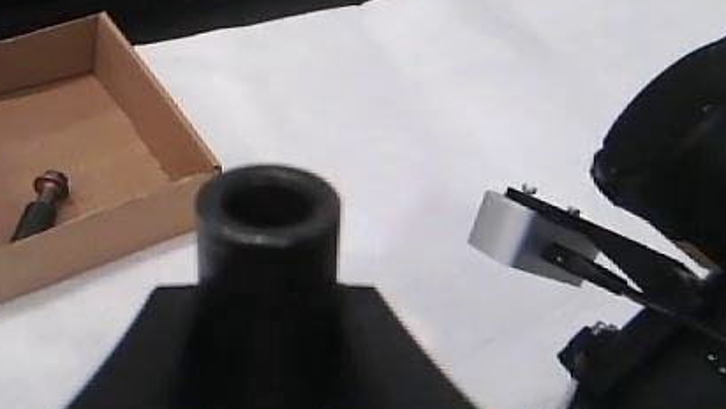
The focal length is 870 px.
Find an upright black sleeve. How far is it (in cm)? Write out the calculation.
Location: (268, 319)
Edges: (196, 304), (338, 314)
Span in pixels = √((338 − 196)² + (314 − 304)²) = 142 px
Physical span ≈ 1.8 cm
Distance from the camera = focal length × physical span ÷ span in pixels = 870 × 1.8 ÷ 142 = 11.0 cm
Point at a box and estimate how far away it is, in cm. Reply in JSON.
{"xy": [71, 251], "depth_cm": 44.8}
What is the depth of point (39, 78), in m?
0.560
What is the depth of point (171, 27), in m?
0.648
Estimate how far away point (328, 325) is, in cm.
10.9
